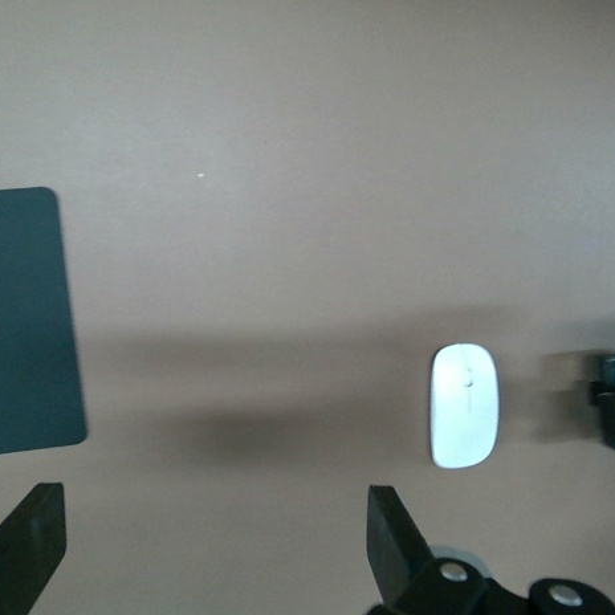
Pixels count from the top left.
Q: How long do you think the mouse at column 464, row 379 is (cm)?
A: 11.1 centimetres.
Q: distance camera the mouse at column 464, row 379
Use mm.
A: 441 millimetres.
